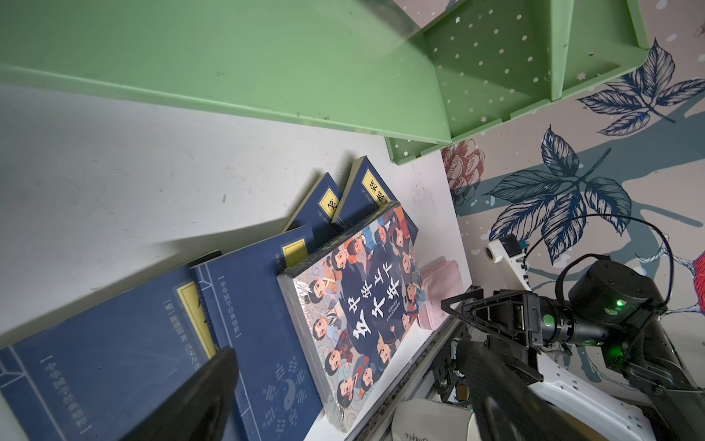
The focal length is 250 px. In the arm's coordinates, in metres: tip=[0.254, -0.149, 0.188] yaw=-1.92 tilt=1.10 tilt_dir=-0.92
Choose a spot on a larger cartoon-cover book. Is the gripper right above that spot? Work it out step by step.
Larger cartoon-cover book: at (358, 301)
Spot straight below the gripper: (197, 340)
Offset right in the picture ≈ 0.163 m
Offset up in the picture ≈ 0.033 m
Picture right, in the arm's axes = (cos(yaw), sin(yaw)) = (cos(-1.92), sin(-1.92)) = (-0.342, -0.940)
Picture up, in the arm's axes = (-sin(yaw), cos(yaw)) = (0.940, -0.342)
Move = offset right * picture right + offset up * picture up = 0.163 * (-0.342, -0.940) + 0.033 * (0.940, -0.342) = (-0.025, -0.165) m
New position = tip + move = (0.254, -0.149) + (-0.025, -0.165) = (0.229, -0.314) m
Length of the move = sqrt((-0.025)^2 + (-0.165)^2) = 0.167 m
Lined up (within 0.02 m)? 0.167 >= 0.02, so no
